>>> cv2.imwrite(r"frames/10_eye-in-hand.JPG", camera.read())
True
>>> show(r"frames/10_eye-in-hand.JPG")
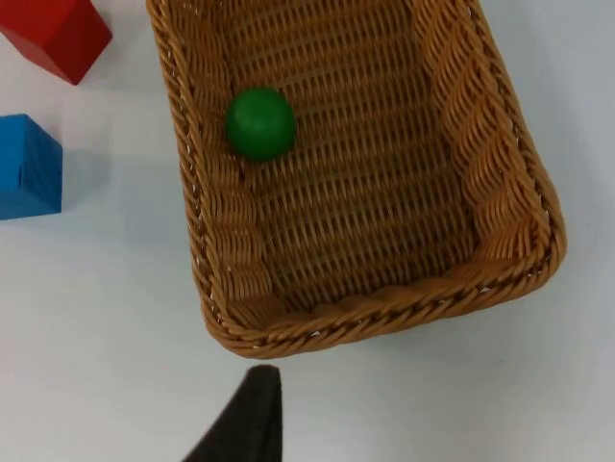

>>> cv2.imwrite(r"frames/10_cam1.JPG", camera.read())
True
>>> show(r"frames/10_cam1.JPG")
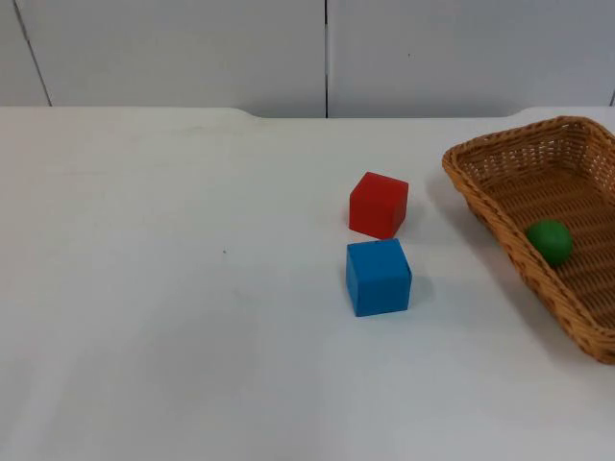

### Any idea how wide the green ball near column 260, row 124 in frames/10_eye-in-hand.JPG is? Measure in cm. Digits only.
4.3

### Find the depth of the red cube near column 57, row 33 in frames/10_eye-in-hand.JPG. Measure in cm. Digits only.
38.0

